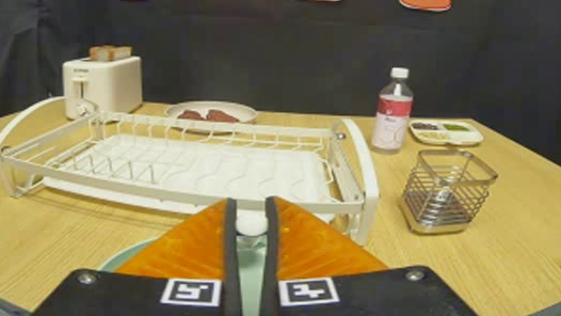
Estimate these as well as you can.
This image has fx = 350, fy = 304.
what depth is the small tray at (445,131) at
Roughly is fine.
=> ~72 cm.
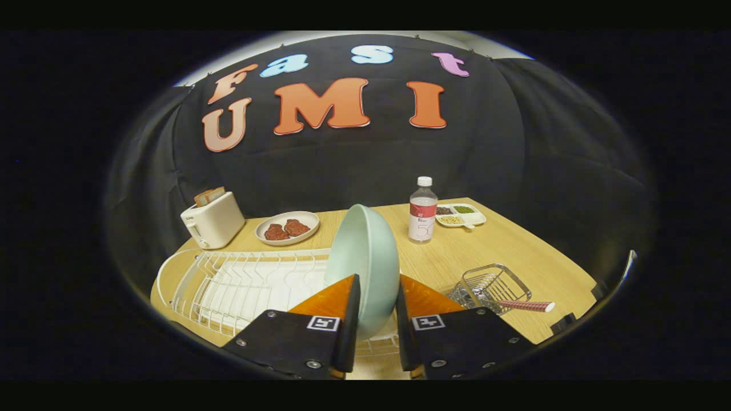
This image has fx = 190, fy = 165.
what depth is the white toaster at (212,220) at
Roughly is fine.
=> ~39 cm.
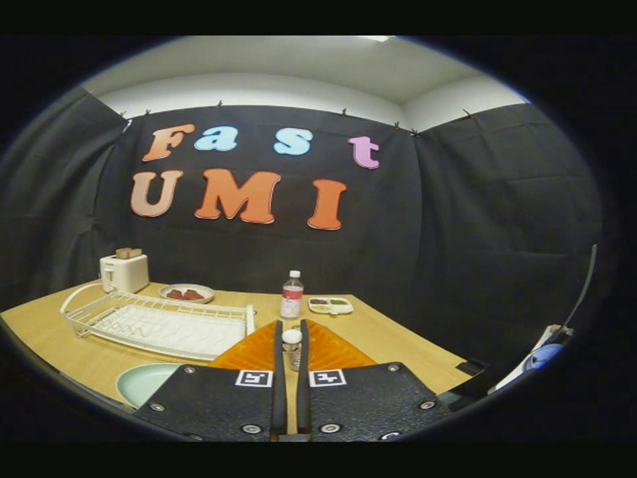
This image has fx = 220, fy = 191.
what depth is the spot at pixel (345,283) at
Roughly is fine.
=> ~95 cm.
